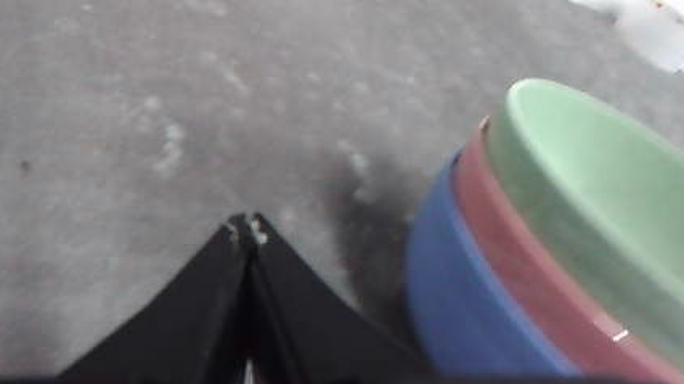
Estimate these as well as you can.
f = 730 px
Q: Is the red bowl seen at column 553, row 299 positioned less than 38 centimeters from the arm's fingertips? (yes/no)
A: Yes
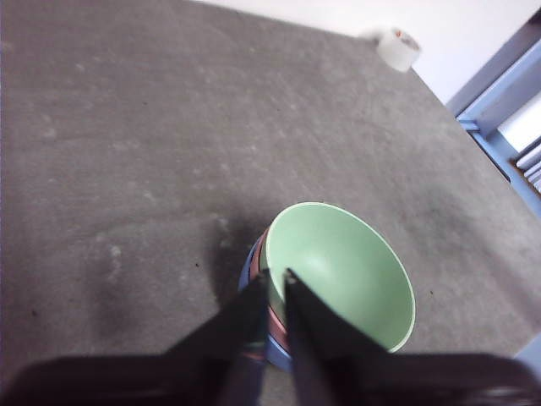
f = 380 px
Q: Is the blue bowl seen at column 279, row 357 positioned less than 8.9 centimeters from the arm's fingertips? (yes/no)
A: No
